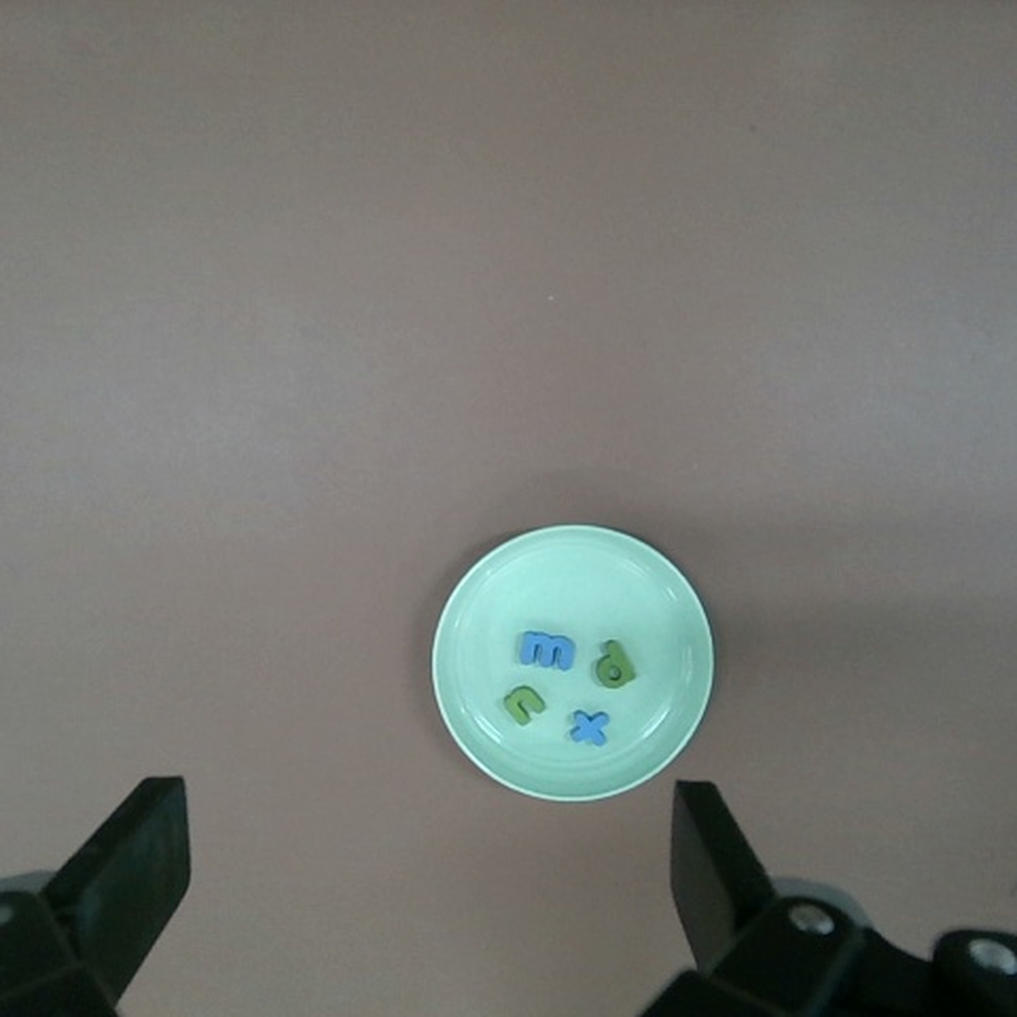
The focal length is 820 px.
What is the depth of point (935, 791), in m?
0.621
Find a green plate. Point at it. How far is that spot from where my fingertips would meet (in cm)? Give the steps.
Where the fingertips would meet: at (429, 828), depth: about 16.4 cm
Green plate: at (484, 615), depth: about 60.3 cm
Forward = object depth - fingertip depth = 60.3 - 16.4 = 43.9 cm
Right of the fingertips: about 1.2 cm
Down from the fingertips: about 0.9 cm
Straight-line distance = sqrt(forward^2 + right^2 + down^2) = sqrt(43.9^2 + 1.2^2 + 0.9^2) = 43.9 cm
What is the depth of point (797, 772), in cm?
61.9
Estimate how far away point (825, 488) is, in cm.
60.5
